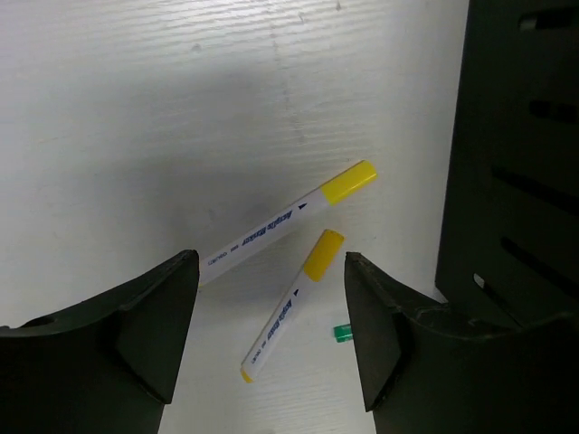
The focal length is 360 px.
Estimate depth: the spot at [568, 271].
Around 136 millimeters.
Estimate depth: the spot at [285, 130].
Around 185 millimeters.
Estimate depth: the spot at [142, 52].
Around 161 millimeters.
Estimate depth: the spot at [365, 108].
Around 186 millimeters.
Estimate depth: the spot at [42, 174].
Around 177 millimeters.
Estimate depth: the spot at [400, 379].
Around 79 millimeters.
